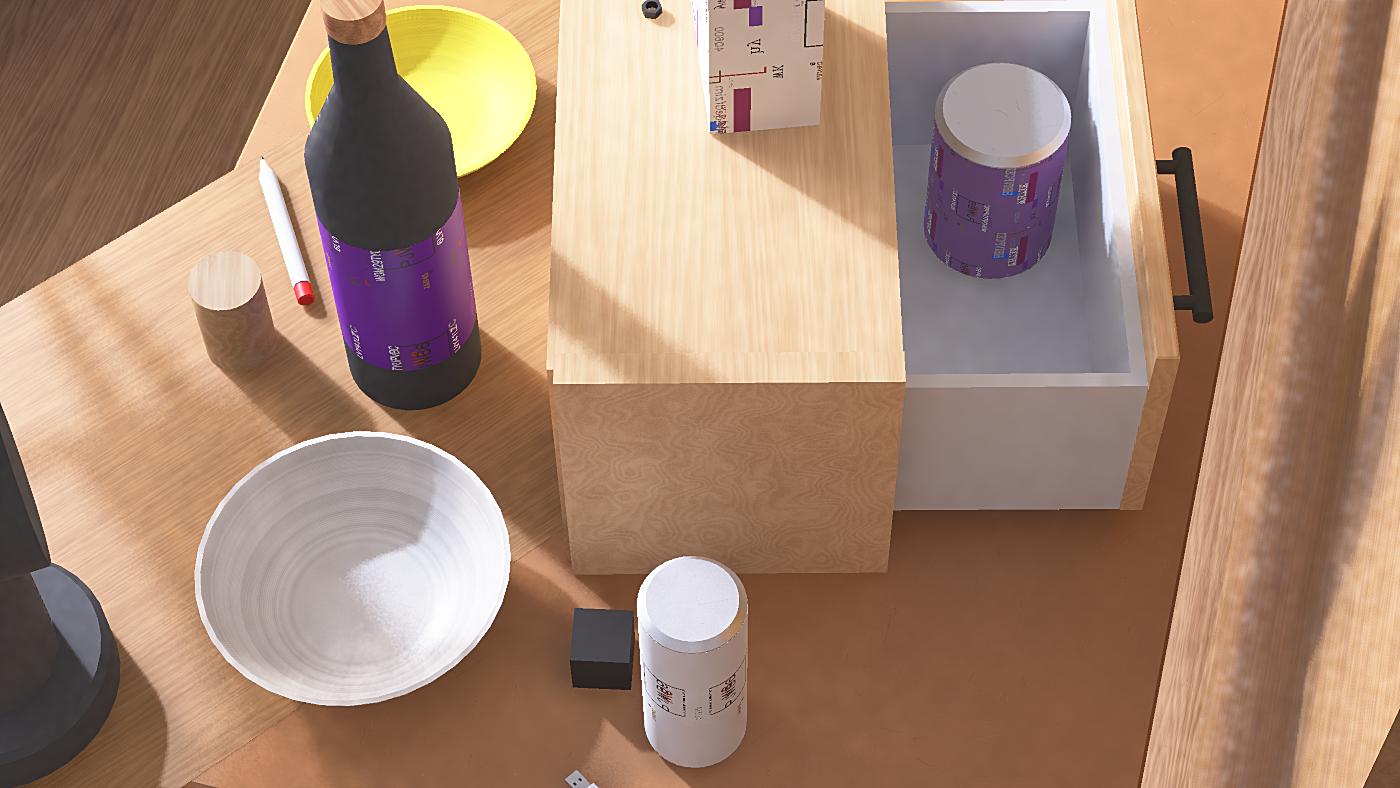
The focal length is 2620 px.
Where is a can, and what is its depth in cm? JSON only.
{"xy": [995, 169], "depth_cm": 140.7}
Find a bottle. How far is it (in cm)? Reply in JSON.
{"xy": [391, 221], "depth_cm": 133.0}
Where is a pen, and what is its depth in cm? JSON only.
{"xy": [285, 234], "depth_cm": 153.1}
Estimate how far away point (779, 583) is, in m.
1.411
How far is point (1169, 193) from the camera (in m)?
1.554
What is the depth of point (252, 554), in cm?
140.2
